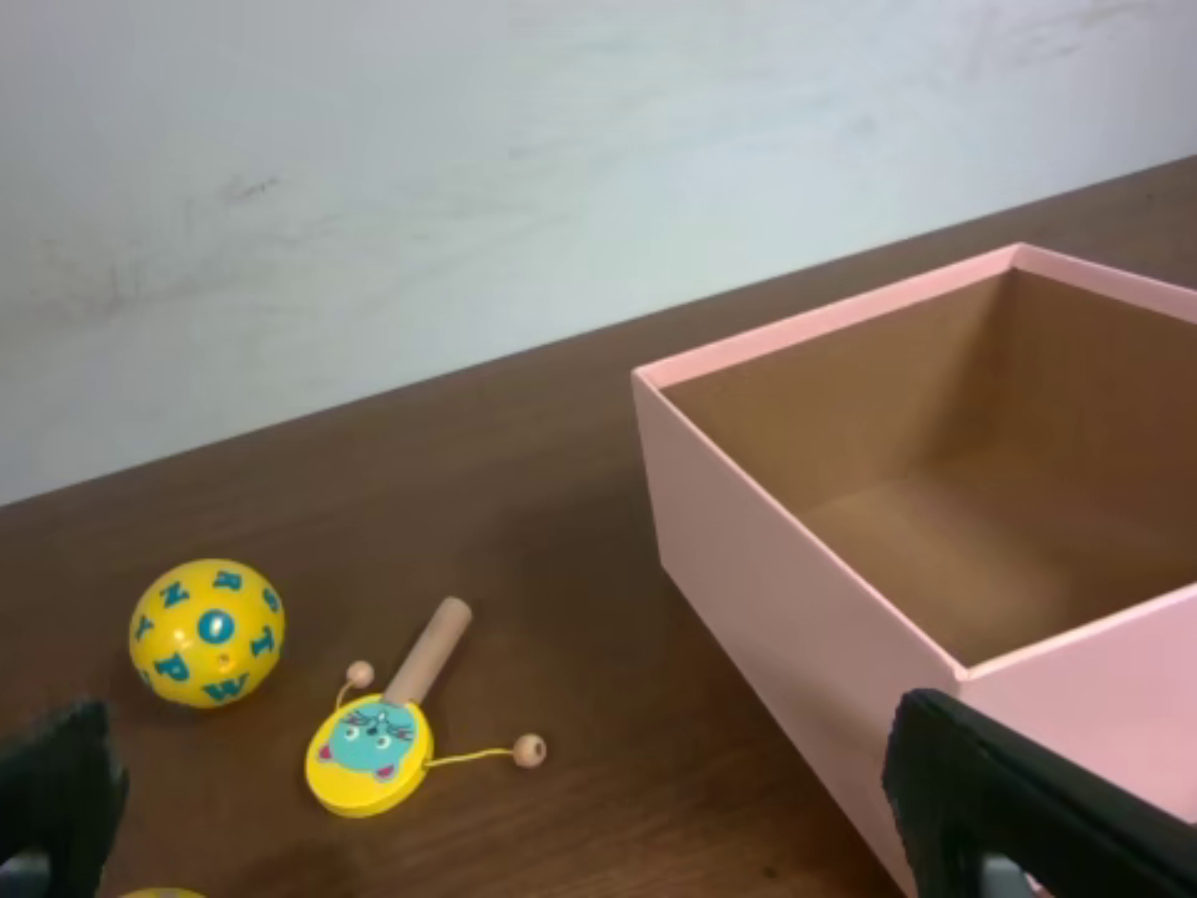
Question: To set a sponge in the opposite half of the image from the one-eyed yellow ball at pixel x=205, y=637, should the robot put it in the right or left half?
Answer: right

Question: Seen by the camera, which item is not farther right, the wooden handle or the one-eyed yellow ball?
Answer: the one-eyed yellow ball

